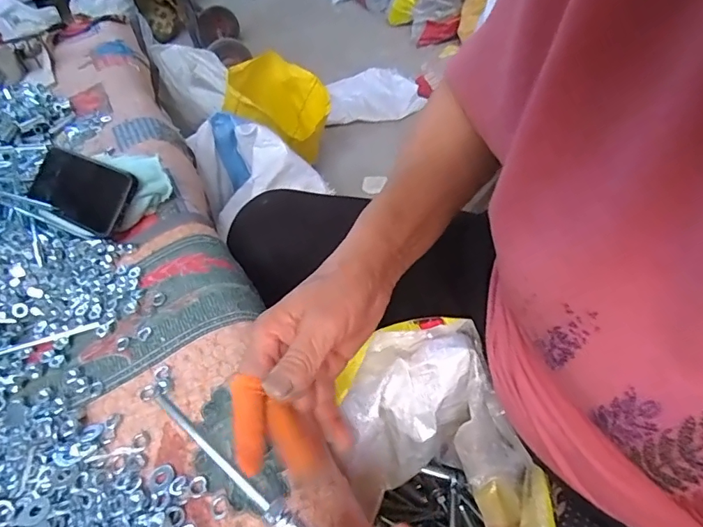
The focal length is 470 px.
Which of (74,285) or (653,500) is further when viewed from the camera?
(74,285)

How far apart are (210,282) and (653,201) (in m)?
0.342

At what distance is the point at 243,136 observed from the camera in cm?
86.6

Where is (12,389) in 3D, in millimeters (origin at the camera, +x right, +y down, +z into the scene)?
(-286, 106, 375)

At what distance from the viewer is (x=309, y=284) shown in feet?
0.980

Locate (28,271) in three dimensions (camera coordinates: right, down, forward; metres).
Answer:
(-0.324, 0.008, 0.447)

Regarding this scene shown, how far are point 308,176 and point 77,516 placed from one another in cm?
72.1

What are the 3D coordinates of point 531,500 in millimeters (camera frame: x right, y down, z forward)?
(139, 186, 384)

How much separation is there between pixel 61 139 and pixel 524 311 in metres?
0.742

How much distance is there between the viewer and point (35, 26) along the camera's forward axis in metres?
2.022

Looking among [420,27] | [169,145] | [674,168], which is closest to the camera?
[674,168]

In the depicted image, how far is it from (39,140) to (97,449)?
60.2 centimetres

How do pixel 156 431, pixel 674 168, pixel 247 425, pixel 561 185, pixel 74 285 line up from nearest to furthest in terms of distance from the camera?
pixel 674 168
pixel 561 185
pixel 247 425
pixel 156 431
pixel 74 285

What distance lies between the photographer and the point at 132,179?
48.7cm

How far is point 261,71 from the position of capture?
1159 millimetres

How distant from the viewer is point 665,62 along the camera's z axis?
0.192 m

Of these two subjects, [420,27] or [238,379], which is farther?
[420,27]

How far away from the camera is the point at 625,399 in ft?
0.847

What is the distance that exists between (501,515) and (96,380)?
34.9cm

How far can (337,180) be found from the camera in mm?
1448

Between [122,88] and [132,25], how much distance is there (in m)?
0.494

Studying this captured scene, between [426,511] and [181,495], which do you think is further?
[426,511]

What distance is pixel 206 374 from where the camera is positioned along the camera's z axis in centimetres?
35.6
